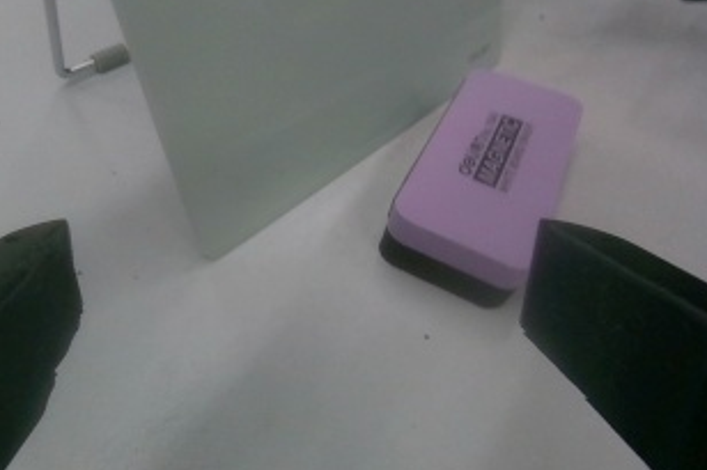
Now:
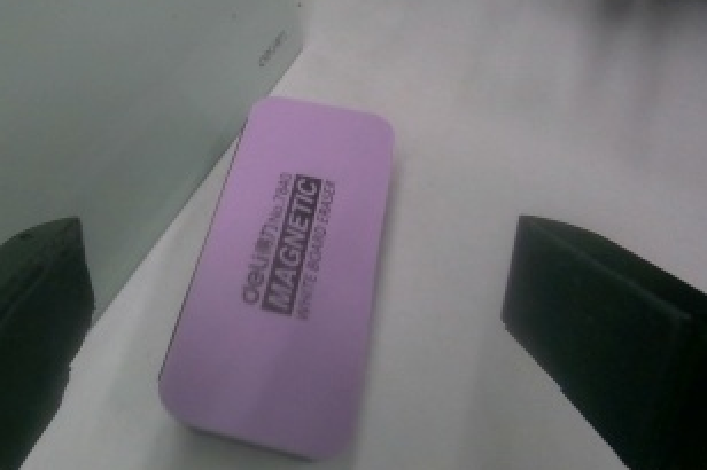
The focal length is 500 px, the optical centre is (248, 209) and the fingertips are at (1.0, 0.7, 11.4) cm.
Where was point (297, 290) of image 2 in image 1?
[500, 175]
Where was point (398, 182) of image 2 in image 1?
[573, 158]
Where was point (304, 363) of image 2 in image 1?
[503, 215]
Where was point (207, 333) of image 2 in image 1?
[432, 181]
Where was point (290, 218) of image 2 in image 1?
[497, 137]
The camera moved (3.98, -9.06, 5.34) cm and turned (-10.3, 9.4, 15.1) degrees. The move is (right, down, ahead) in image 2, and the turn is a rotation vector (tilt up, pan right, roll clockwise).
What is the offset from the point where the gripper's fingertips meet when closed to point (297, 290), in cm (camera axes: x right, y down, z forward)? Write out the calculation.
Same point in image 1: (500, 175)
Lens distortion: small
With the camera's turn undone = (500, 175) rotated by (10.3, -9.4, -15.1) degrees = (384, 35)
Shift in y = 35 − 290 = -255 px
Pixels from centre = 35 − 209 = -174 px
Depth = (focal length × move down − pixels from centre × move ahead) ÷ shift = (500 × (-9.06) − (-174) × 5.34) ÷ (-255) = (-4530 − (-929.16)) ÷ (-255) = -3600.84 ÷ (-255) = 14.1 cm
Right of the camera = (x − centre x) × depth ÷ focal length = (297 − 248) × 14.1 ÷ 500 = 1.4 cm
Down from the camera = (y − centre y) × depth ÷ focal length = (290 − 209) × 14.1 ÷ 500 = 2.3 cm
From the fingertips = (right, down, depth) − fingertips = (1.4, 2.3, 14.1) − (1.0, 0.7, 11.4) = (0.4, 1.6, 2.7) cm
Between the fingers? no
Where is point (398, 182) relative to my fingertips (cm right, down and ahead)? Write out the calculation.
Same point in image 1: (573, 158)
Lens distortion: small
With the camera's turn undone = (573, 158) rotated by (10.3, -9.4, -15.1) degrees = (445, 3)
Shift in y = 3 − 182 = -179 px
Pixels from centre = 3 − 209 = -206 px
Depth = (focal length × move down − pixels from centre × move ahead) ÷ shift = (500 × (-9.06) − (-206) × 5.34) ÷ (-179) = (-4530 − (-1100.04)) ÷ (-179) = -3429.96 ÷ (-179) = 19.2 cm
Right of the camera = (x − centre x) × depth ÷ focal length = (398 − 248) × 19.2 ÷ 500 = 5.8 cm
Down from the camera = (y − centre y) × depth ÷ focal length = (182 − 209) × 19.2 ÷ 500 = -1.0 cm
From the fingertips = (right, down, depth) − fingertips = (5.8, -1.0, 19.2) − (1.0, 0.7, 11.4) = (4.8, -1.7, 7.8) cm
Between the fingers? no
